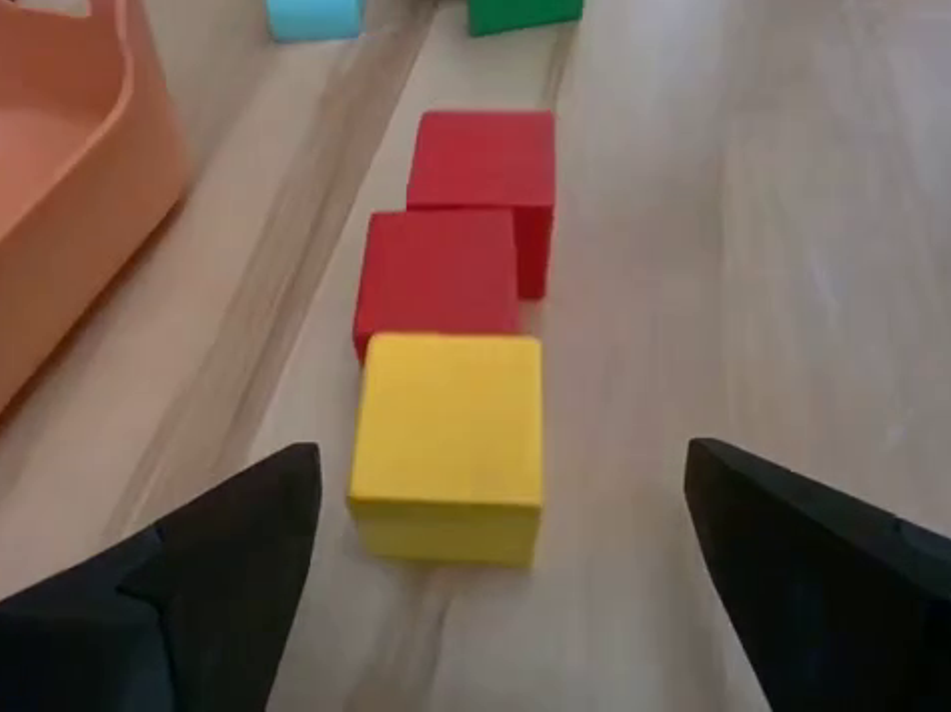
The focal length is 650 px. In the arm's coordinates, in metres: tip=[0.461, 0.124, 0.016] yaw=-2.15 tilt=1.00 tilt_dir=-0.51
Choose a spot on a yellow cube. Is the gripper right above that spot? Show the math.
Yellow cube: pixel (445, 443)
Going straight down, the gripper lands at: (507, 464)
Error right in the picture ≈ -0.010 m
Error up in the picture ≈ -0.002 m
Picture right, in the arm's axes = (cos(yaw), sin(yaw)) = (cos(-2.15), sin(-2.15)) = (-0.547, -0.837)
Picture up, in the arm's axes = (-sin(yaw), cos(yaw)) = (0.837, -0.547)
Move = error right · picture right + error up · picture up = -0.010 · (-0.547, -0.837) + (-0.002) · (0.837, -0.547) = (0.004, 0.009) m
New position = tip + move = (0.461, 0.124) + (0.004, 0.009) = (0.465, 0.133) m
Length of the move = √(0.004² + 0.009²) = 0.010 m
Lined up (within 0.02 m)? 0.010 < 0.02, so yes
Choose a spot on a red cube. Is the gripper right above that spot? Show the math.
Red cube: pixel (435, 279)
Going straight down, the gripper lands at: (507, 464)
Error right in the picture ≈ -0.011 m
Error up in the picture ≈ 0.033 m
Picture right, in the arm's axes = (cos(yaw), sin(yaw)) = (cos(-2.15), sin(-2.15)) = (-0.547, -0.837)
Picture up, in the arm's axes = (-sin(yaw), cos(yaw)) = (0.837, -0.547)
Move = error right · picture right + error up · picture up = -0.011 · (-0.547, -0.837) + 0.033 · (0.837, -0.547) = (0.034, -0.009) m
New position = tip + move = (0.461, 0.124) + (0.034, -0.009) = (0.495, 0.115) m
Length of the move = √(0.034² + (-0.009)²) = 0.035 m
Lined up (within 0.02 m)? 0.035 ≥ 0.02, so no
